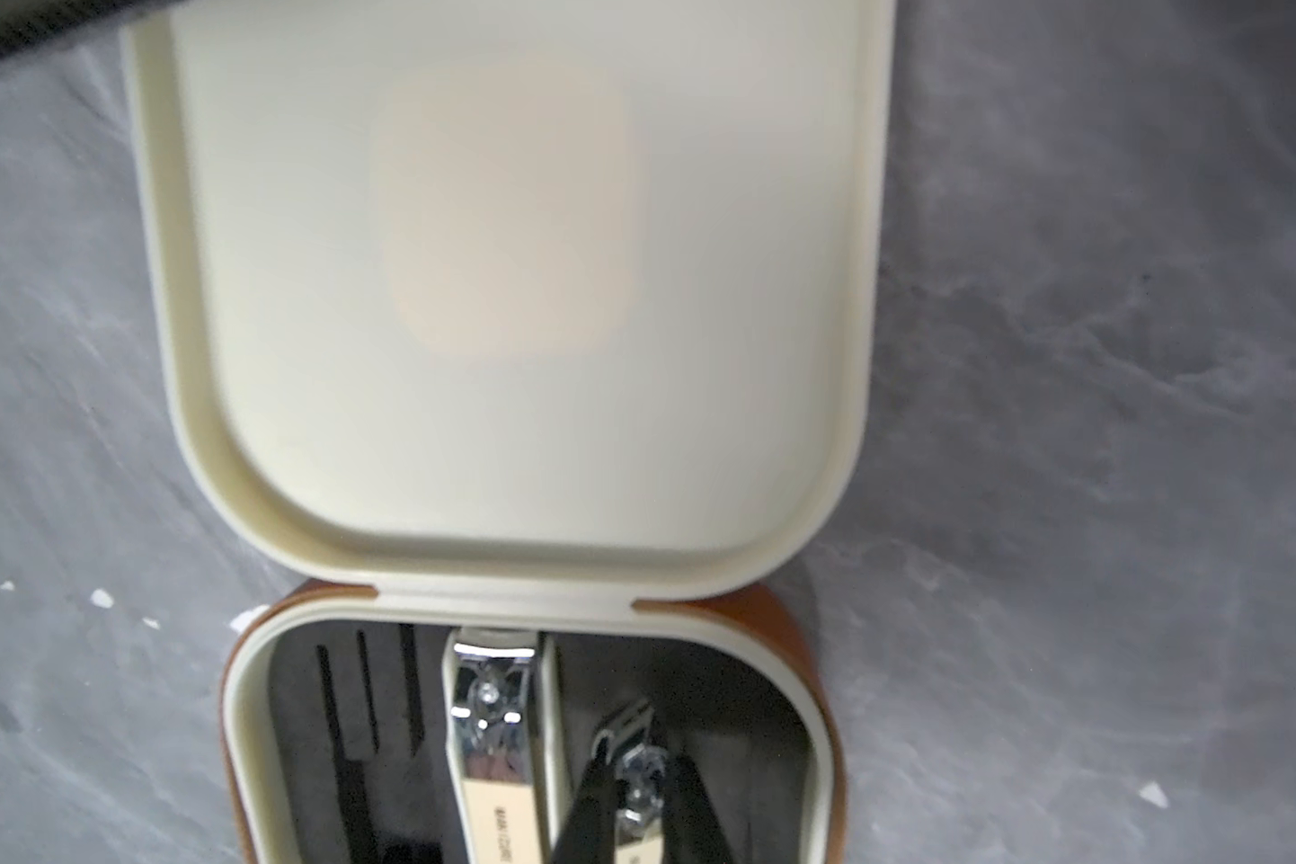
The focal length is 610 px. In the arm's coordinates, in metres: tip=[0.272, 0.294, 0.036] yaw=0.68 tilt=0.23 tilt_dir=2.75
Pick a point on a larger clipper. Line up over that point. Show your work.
Larger clipper: at (492, 765)
Where the gripper would land: (614, 775)
Offset right in the image ≈ -0.021 m
Offset up in the image ≈ -0.001 m
Image right, in the arm's axes = (cos(yaw), sin(yaw)) = (cos(0.68), sin(0.68)) = (0.778, 0.629)
Image up, in the arm's axes = (-sin(yaw), cos(yaw)) = (-0.629, 0.778)
Move = offset right × image right + offset up × image up = -0.021 × (0.778, 0.629) + (-0.001) × (-0.629, 0.778) = (-0.016, -0.014) m
Goal = tip + move = (0.272, 0.294) + (-0.016, -0.014) = (0.256, 0.280) m
Length of the move = √((-0.016)² + (-0.014)²) = 0.021 m
Already lined up (within 0.02 m)? 0.021 ≥ 0.02, so no
